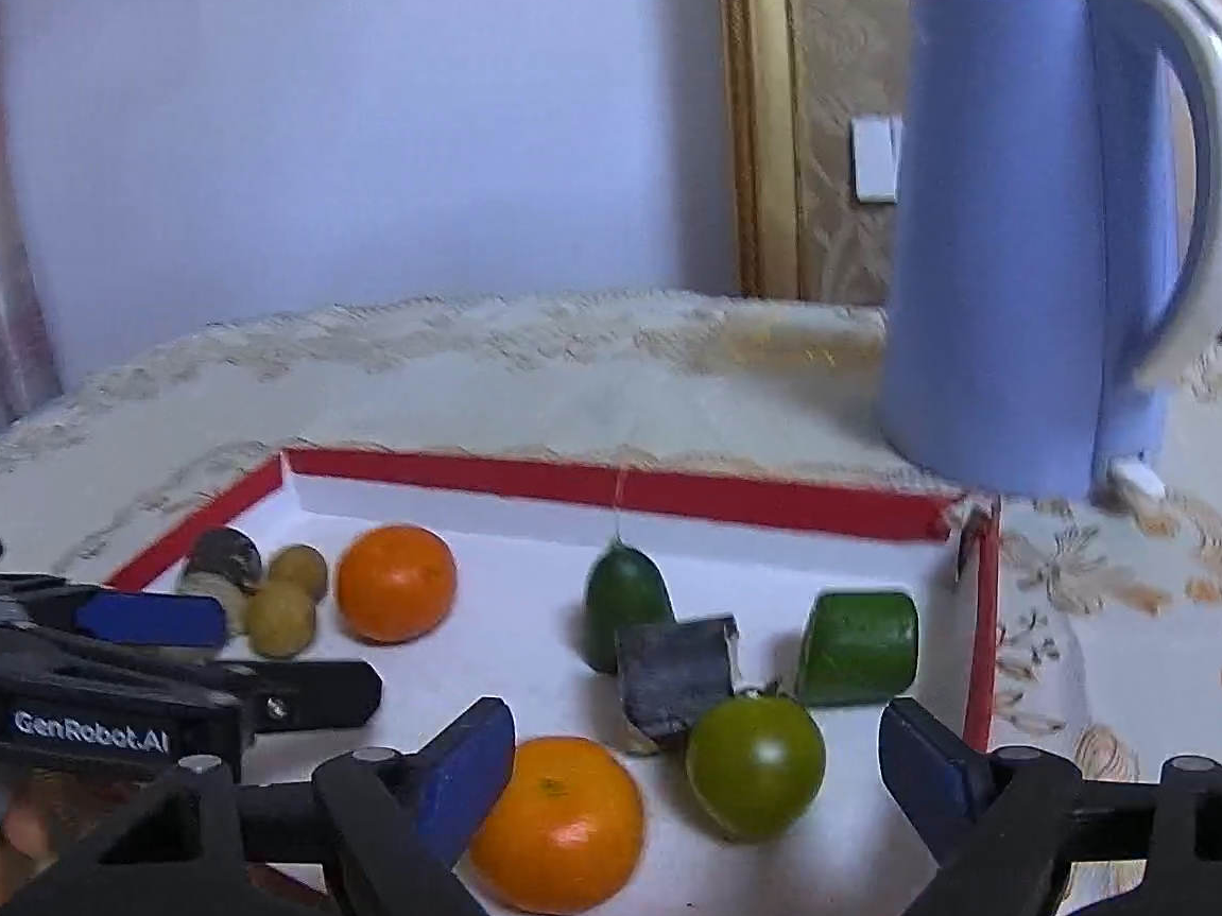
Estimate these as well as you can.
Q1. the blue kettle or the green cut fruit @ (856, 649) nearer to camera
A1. green cut fruit

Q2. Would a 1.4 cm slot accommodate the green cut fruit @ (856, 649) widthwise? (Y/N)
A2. N

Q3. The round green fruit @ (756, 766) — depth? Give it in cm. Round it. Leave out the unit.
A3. 18

